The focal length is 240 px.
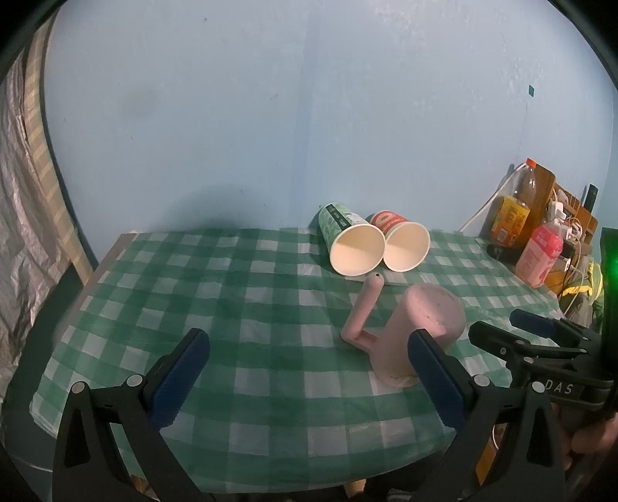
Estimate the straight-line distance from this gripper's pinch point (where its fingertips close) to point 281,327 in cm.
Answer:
14.9

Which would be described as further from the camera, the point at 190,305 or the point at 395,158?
the point at 395,158

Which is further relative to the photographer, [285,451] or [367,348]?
[367,348]

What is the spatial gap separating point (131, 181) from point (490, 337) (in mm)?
538

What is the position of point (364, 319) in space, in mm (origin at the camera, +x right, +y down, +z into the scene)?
(58, 60, 233)

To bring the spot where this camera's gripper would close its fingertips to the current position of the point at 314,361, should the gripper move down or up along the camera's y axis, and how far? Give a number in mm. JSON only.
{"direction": "down", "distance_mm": 73}

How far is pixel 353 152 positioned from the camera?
38.0 cm

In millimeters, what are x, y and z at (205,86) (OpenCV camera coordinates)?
(-158, -269, 270)

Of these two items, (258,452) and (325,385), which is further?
(325,385)

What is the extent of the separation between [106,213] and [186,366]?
18.76 inches

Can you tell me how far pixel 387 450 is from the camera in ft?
0.525

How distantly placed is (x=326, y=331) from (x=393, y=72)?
42.0cm

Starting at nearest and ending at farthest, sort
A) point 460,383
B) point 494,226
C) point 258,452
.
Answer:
1. point 460,383
2. point 258,452
3. point 494,226

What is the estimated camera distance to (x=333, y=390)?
0.213m

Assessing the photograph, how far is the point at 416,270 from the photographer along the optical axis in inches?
15.33

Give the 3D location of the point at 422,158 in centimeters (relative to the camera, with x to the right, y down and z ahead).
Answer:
(22.7, -20.0, 39.7)

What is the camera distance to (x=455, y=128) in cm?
35.7

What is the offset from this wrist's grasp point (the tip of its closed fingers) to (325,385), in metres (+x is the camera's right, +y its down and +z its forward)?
(0.019, 0.091, 0.085)

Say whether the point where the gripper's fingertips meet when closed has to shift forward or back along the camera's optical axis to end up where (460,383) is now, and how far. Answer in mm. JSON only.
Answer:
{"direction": "back", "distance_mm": 70}

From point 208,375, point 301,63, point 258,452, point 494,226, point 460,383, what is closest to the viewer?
point 460,383

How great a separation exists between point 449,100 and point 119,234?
0.724m

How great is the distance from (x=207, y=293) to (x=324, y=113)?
0.326 m

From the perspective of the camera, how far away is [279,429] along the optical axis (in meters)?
0.174

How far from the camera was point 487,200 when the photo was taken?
1.566 feet

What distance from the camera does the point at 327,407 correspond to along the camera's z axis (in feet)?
0.645

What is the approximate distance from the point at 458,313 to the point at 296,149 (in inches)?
13.14

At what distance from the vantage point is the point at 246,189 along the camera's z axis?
0.393m
